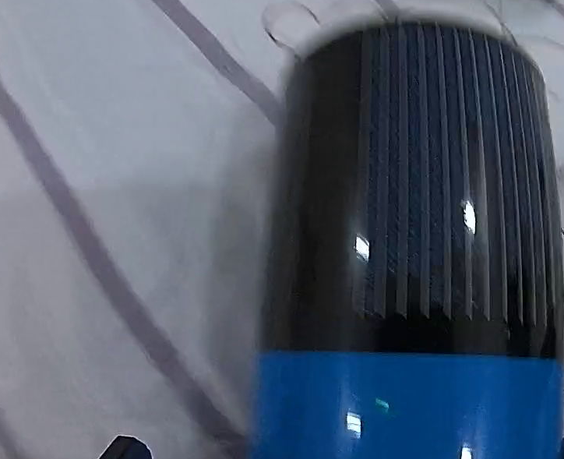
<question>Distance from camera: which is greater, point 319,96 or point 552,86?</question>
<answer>Point 552,86 is deeper.</answer>
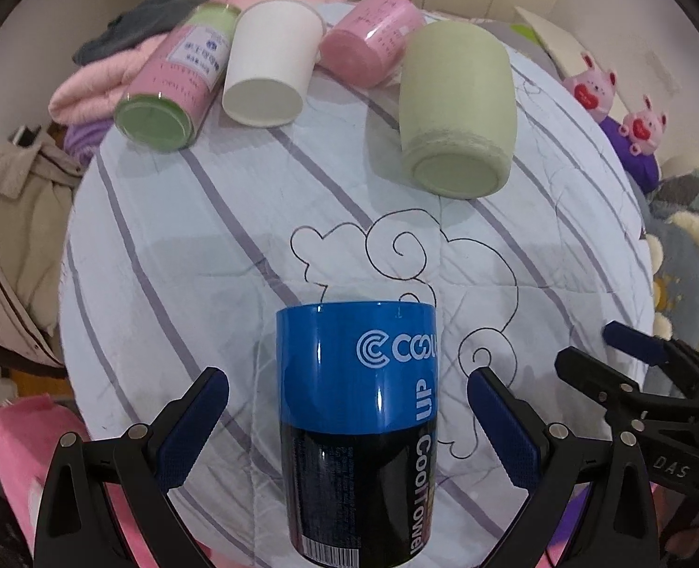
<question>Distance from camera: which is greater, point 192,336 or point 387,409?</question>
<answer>Point 192,336 is deeper.</answer>
